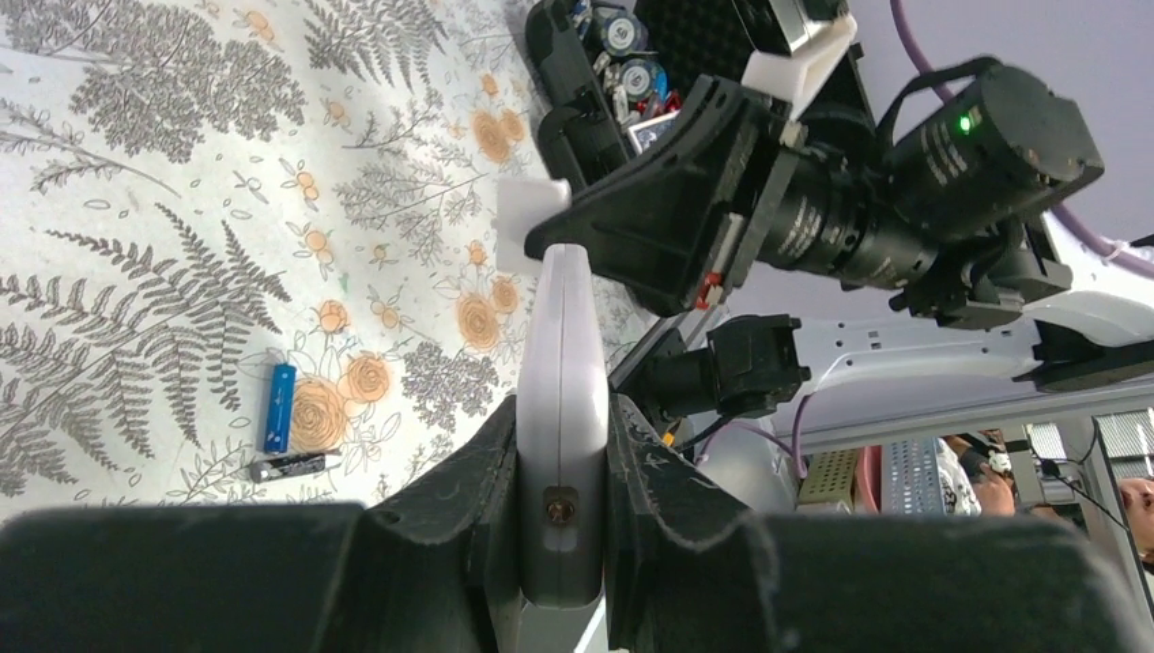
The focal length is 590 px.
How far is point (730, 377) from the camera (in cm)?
52.1
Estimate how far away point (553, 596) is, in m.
0.107
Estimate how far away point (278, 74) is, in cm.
33.3
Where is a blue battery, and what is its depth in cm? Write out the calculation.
Pixel: (278, 425)
Endpoints: (275, 453), (285, 365)
Span in the image = sqrt((285 - 275)^2 + (453 - 365)^2) = 89 px
Actual span: about 4.2 cm
Depth = focal length * actual span / span in the image = 590 * 4.2 / 89 = 27.8 cm
